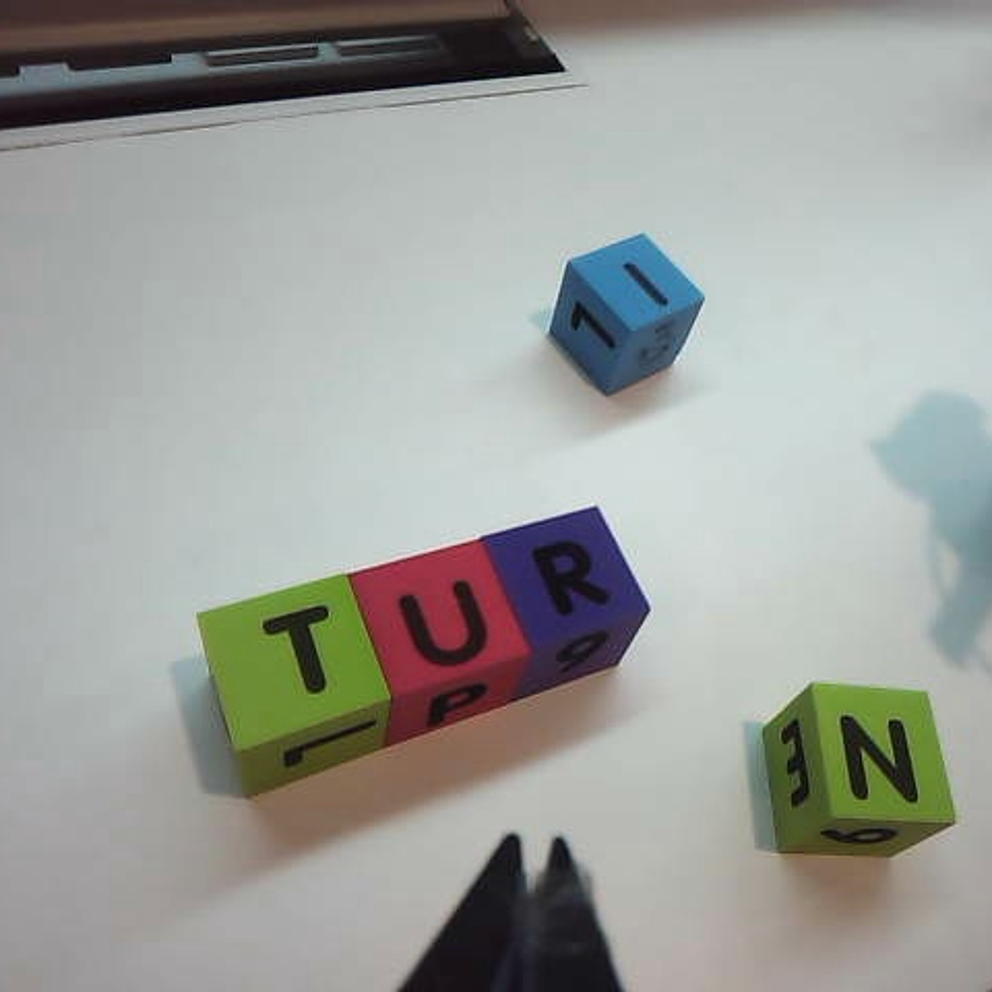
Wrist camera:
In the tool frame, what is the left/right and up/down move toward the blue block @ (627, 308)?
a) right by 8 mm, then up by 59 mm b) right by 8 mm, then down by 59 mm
b) right by 8 mm, then down by 59 mm
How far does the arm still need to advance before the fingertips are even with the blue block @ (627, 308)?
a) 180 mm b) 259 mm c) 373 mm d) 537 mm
c) 373 mm
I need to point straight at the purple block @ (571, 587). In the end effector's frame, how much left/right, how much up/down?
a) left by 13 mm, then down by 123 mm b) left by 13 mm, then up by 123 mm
a) left by 13 mm, then down by 123 mm
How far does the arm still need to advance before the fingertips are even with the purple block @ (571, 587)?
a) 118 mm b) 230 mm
b) 230 mm
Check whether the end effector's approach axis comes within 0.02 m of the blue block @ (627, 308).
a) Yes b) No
b) No
